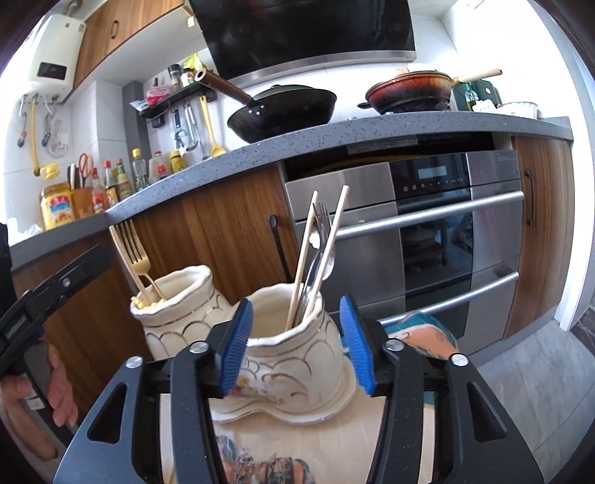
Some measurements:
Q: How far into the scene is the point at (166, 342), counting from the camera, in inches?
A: approx. 5.6 in
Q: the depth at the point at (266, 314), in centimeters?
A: approx. 19.8 cm
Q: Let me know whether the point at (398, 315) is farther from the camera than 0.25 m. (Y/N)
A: Y
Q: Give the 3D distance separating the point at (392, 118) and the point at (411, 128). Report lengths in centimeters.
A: approx. 4.0 cm
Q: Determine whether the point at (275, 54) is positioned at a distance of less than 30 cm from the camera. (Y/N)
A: N
